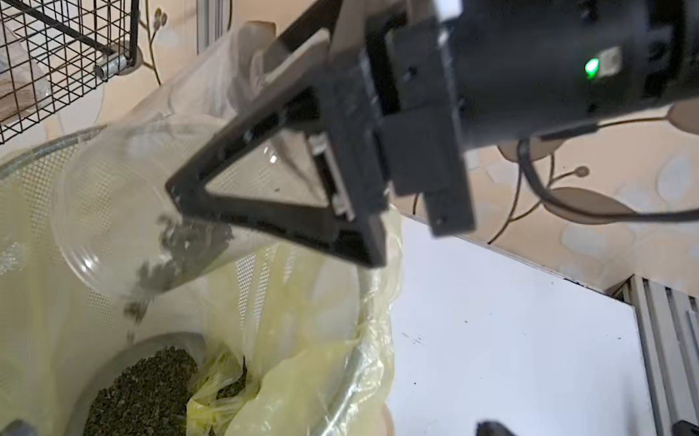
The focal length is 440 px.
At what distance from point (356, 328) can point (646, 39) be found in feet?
0.533

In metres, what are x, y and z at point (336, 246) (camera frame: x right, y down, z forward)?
(-0.006, 0.010, 0.162)

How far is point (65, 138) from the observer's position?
0.931ft

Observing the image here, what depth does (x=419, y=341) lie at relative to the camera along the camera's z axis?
58.8 centimetres

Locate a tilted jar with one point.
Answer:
(100, 206)

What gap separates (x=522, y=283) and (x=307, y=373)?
54.3cm

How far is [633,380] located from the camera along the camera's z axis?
634 millimetres

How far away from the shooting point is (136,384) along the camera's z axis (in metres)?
0.432

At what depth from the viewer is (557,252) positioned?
0.779 metres

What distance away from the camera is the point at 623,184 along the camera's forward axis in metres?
0.683

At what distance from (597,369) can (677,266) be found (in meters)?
0.220

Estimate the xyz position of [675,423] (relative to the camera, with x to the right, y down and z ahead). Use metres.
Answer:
(0.356, 0.216, 0.598)

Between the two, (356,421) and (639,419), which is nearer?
(356,421)

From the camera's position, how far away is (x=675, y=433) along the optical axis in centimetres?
59.0

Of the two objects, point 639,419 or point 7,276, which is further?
point 639,419

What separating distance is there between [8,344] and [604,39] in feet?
1.199

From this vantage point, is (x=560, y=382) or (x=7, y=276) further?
(x=560, y=382)

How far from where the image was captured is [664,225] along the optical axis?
70.6 cm
